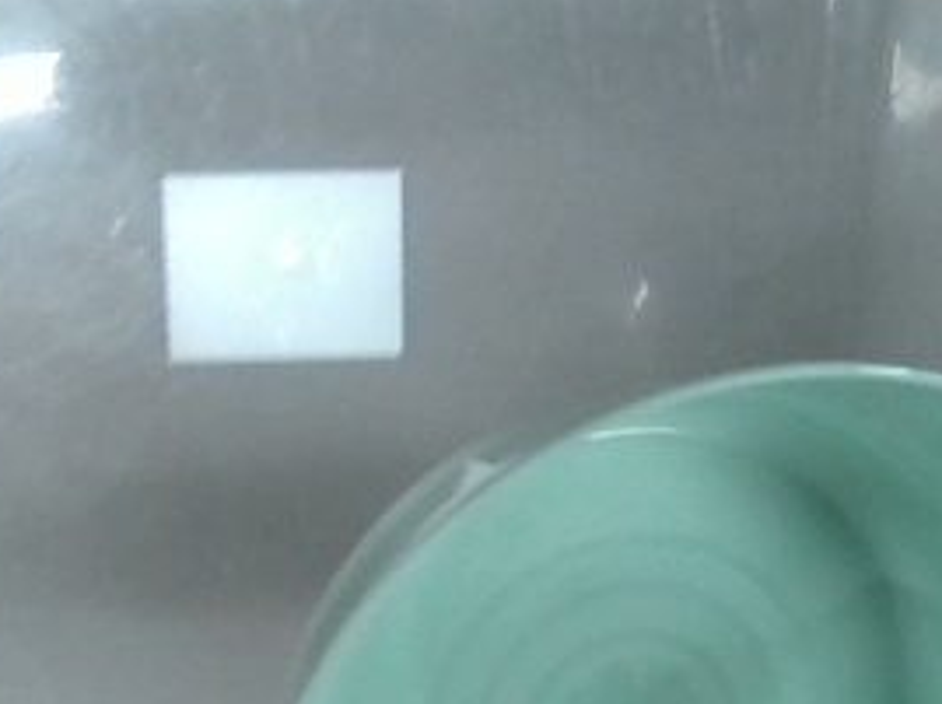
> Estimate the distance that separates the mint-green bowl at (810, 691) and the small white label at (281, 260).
About 12.2 centimeters apart.
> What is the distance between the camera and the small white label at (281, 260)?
I'd estimate 26.0 centimeters.
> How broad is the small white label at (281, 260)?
Roughly 4.5 centimeters.
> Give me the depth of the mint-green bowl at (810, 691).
Depth: 20.5 centimeters.
